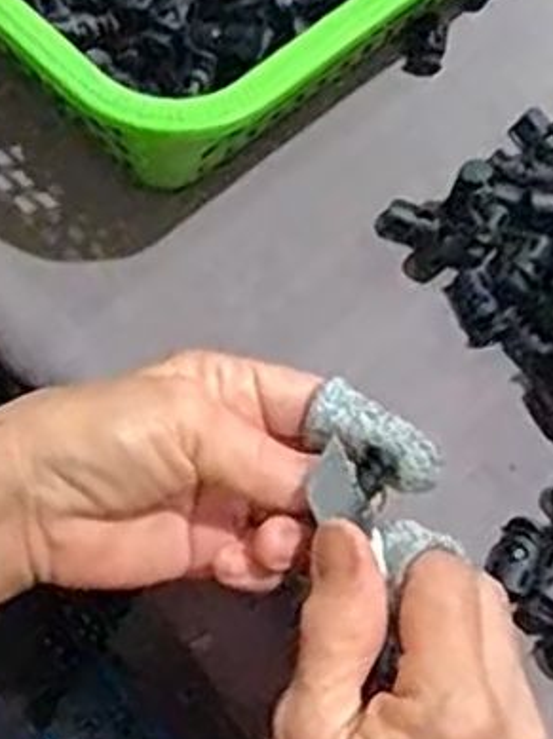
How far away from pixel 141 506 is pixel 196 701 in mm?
210

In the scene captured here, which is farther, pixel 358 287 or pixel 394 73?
pixel 394 73

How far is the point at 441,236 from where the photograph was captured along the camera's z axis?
1.454 feet

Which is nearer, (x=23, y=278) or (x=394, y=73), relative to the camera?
(x=23, y=278)

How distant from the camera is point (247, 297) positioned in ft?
1.404

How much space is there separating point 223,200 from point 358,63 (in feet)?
0.288

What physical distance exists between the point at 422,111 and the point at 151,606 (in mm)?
244

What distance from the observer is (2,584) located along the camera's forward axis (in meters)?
0.338

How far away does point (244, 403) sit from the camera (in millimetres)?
366

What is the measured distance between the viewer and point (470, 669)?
31.0 centimetres

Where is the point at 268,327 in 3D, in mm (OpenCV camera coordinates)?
(-3, -15, 424)

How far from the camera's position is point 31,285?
41.6 cm

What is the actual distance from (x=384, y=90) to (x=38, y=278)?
16.5cm

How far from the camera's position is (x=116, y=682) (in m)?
0.510

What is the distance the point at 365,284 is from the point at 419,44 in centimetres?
11.8

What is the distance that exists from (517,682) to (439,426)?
11.0 centimetres

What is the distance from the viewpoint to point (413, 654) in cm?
31.8

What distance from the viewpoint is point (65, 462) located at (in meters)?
0.328

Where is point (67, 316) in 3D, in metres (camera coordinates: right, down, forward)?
(-0.074, -0.019, 0.413)

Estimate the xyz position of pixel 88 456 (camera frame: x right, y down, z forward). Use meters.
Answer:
(-0.053, 0.025, 0.330)

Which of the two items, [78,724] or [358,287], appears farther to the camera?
[78,724]
